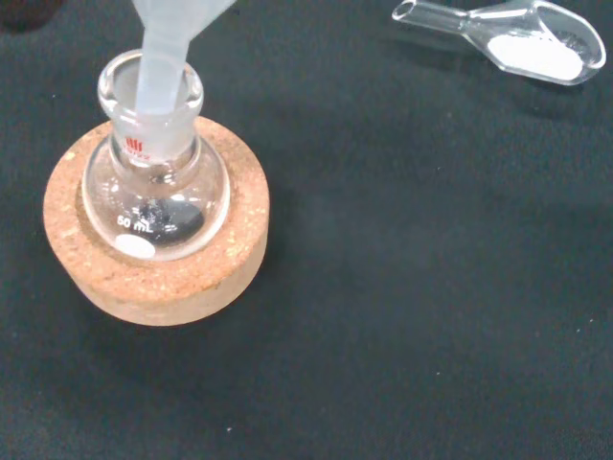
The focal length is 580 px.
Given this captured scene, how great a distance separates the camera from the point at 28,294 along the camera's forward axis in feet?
0.87

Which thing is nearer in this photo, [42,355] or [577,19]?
[42,355]

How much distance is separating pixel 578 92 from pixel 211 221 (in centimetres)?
23.6

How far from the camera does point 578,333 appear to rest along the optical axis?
11.02 inches

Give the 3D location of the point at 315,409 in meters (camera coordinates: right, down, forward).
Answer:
(0.003, 0.077, 0.254)

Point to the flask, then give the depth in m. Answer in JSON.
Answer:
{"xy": [154, 183], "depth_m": 0.228}

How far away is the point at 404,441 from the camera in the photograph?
251mm

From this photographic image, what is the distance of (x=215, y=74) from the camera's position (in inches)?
12.99

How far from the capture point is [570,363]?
0.27 metres

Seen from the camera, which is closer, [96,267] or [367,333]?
[96,267]

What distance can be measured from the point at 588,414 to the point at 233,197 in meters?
0.18

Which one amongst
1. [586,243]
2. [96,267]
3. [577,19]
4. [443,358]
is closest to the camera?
[96,267]

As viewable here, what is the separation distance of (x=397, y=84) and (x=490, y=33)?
0.06 m

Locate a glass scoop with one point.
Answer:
[516,43]

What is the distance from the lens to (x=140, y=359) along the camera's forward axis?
25.7 cm

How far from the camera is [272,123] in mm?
318

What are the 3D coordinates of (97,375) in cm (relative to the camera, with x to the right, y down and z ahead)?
(-9.1, 6.2, 25.2)

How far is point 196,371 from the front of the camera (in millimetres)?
256

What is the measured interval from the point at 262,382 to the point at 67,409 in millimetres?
81
